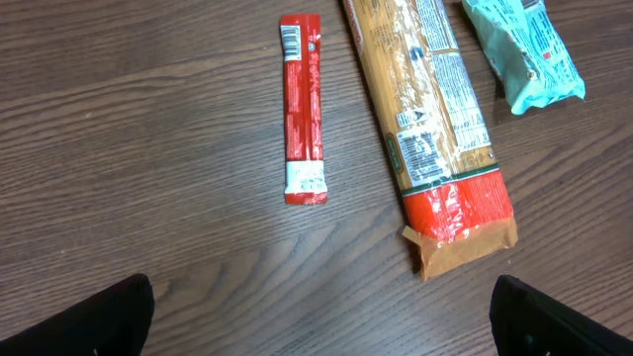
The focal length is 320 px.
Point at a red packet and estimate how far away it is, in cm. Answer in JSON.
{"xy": [307, 189], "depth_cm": 25.0}
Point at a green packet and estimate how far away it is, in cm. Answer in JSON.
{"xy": [526, 52], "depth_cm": 26.5}
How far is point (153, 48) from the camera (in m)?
0.251
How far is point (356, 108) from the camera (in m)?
0.271
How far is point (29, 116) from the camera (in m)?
0.232
